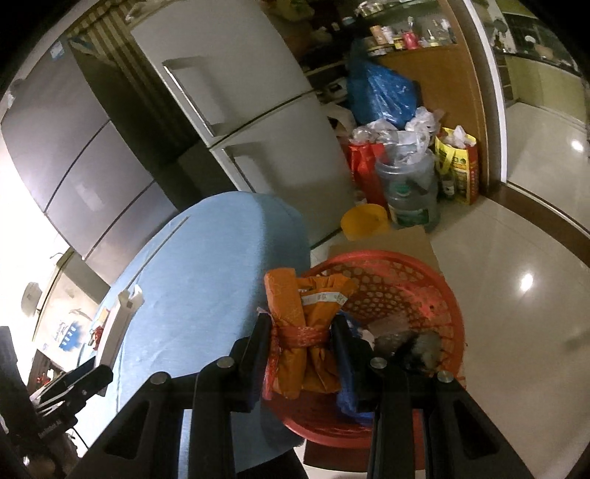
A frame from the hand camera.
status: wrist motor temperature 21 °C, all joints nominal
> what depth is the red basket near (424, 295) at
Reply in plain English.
The red basket near (424, 295) is at a depth of 24.5 centimeters.
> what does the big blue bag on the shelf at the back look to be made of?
It looks like thin plastic.
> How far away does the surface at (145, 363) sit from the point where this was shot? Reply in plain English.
Measured from the camera, the surface at (145, 363) is 27.2 centimeters away.
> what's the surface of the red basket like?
It's perforated with a pattern of small holes.
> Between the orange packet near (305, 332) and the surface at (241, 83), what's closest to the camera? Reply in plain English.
Of the orange packet near (305, 332) and the surface at (241, 83), the lower depth value goes to the orange packet near (305, 332).
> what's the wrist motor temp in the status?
21 °C
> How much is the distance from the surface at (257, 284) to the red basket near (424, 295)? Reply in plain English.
The direct distance between the surface at (257, 284) and the red basket near (424, 295) works out to 20.7 centimeters.
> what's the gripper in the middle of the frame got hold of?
an orange packet
